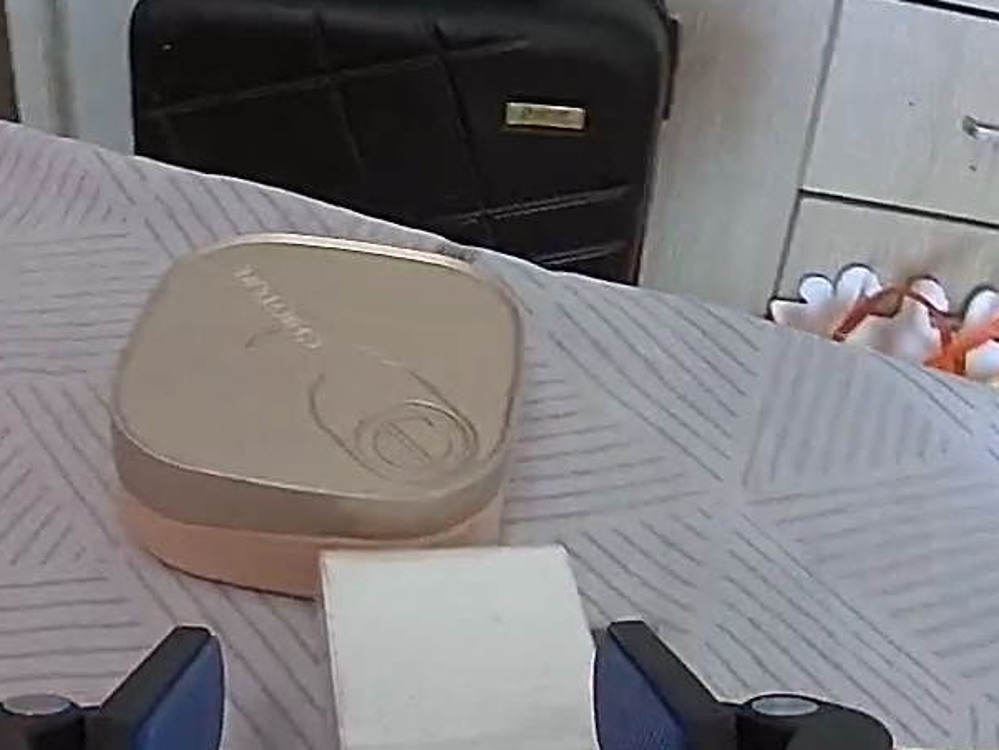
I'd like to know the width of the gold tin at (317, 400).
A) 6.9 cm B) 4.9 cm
A
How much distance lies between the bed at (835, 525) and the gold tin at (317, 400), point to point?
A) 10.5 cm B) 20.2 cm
A
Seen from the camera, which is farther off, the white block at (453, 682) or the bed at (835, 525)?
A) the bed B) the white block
A
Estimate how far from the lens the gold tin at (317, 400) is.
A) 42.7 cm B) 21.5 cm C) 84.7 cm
B
